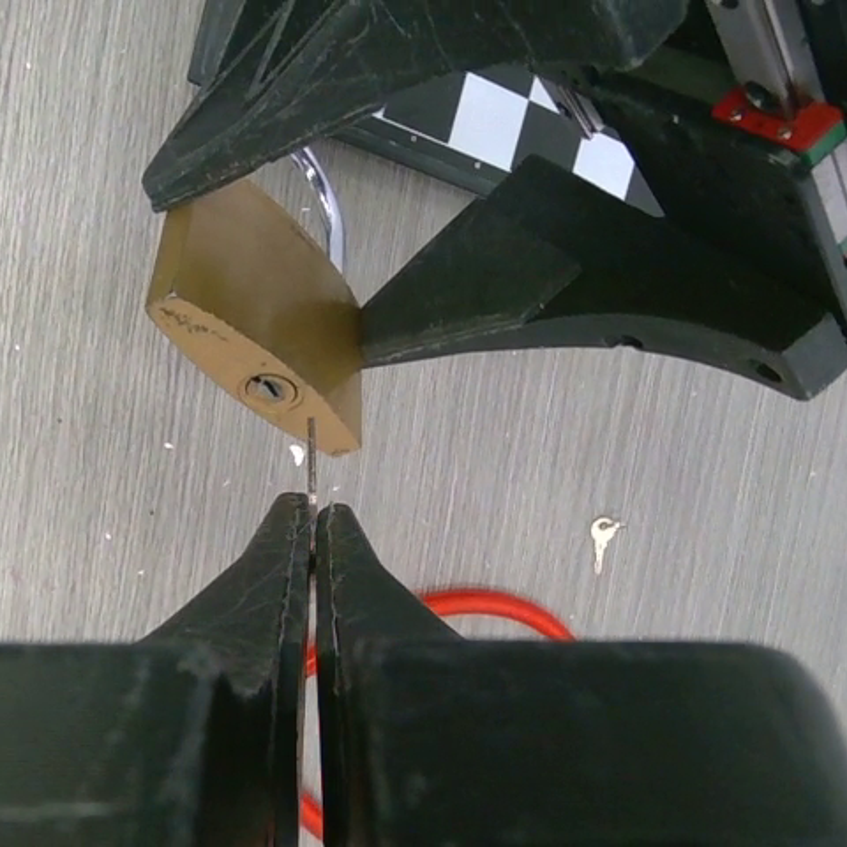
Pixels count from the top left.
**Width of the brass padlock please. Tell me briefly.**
Somewhere near 6.8 cm.

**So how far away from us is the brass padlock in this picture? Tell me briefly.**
Approximately 17.0 cm.

